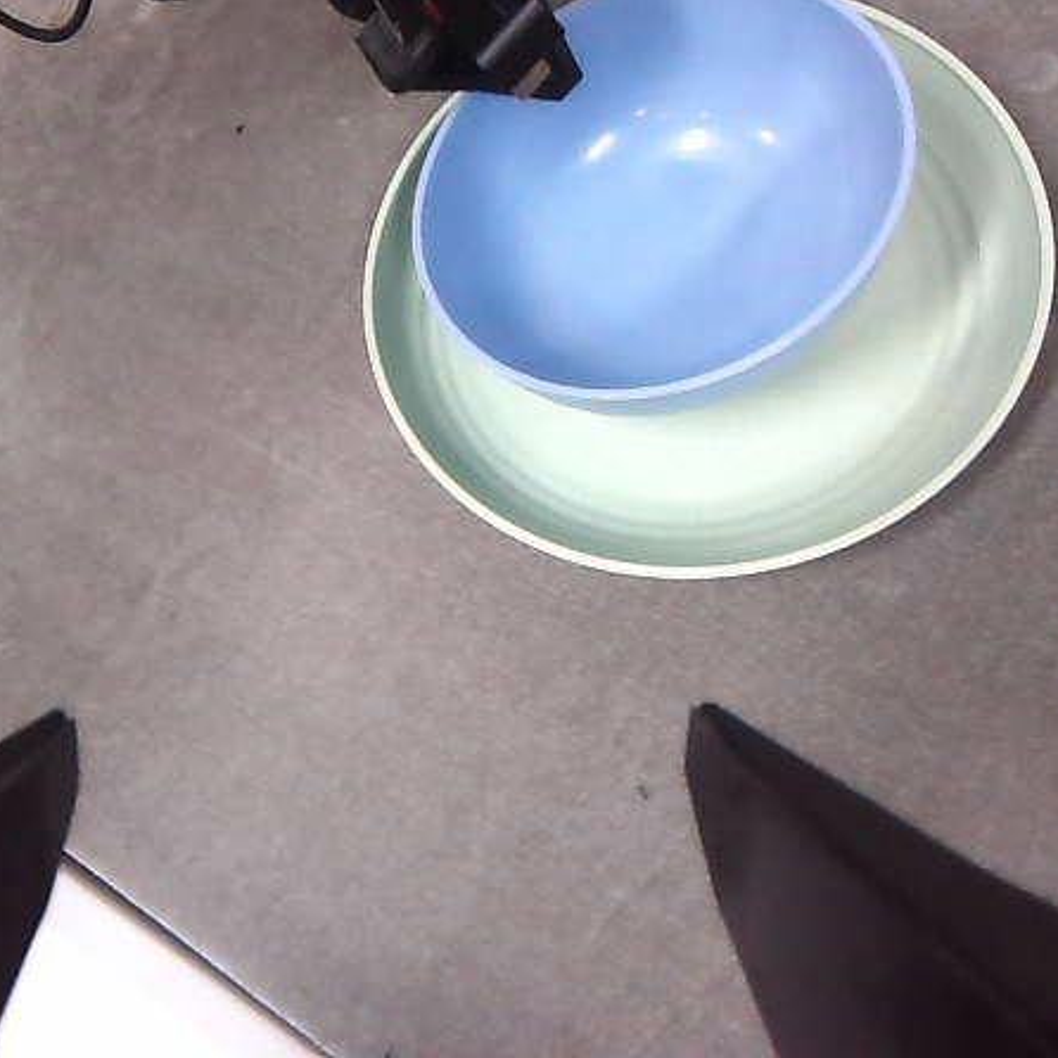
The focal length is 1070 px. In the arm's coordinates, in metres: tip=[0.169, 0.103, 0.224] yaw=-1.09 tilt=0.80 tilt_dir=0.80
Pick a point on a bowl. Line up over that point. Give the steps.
Bowl: pixel (672, 181)
Spot straight below the gripper: (600, 849)
Error right in the picture ≈ 0.038 m
Error up in the picture ≈ 0.210 m
Picture right, in the arm's axes = (cos(yaw), sin(yaw)) = (cos(-1.09), sin(-1.09)) = (0.462, -0.887)
Picture up, in the arm's axes = (-sin(yaw), cos(yaw)) = (0.887, 0.462)
Move = error right * picture right + error up * picture up = 0.038 * (0.462, -0.887) + 0.210 * (0.887, 0.462) = (0.204, 0.063) m
Target = tip + move = (0.169, 0.103) + (0.204, 0.063) = (0.373, 0.166) m
Length of the move = sqrt(0.204^2 + 0.063^2) = 0.214 m
Lined up before the move (within 0.02 m)? 0.214 >= 0.02, so no
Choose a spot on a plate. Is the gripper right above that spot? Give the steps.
Plate: pixel (935, 394)
Spot straight below the gripper: (600, 849)
Error right in the picture ≈ 0.105 m
Error up in the picture ≈ 0.125 m
Picture right, in the arm's axes = (cos(yaw), sin(yaw)) = (cos(-1.09), sin(-1.09)) = (0.462, -0.887)
Picture up, in the arm's axes = (-sin(yaw), cos(yaw)) = (0.887, 0.462)
Move = error right * picture right + error up * picture up = 0.105 * (0.462, -0.887) + 0.125 * (0.887, 0.462) = (0.159, -0.035) m
Target = tip + move = (0.169, 0.103) + (0.159, -0.035) = (0.328, 0.068) m
Length of the move = sqrt(0.159^2 + (-0.035)^2) = 0.163 m
Lined up (within 0.02 m)? 0.163 >= 0.02, so no
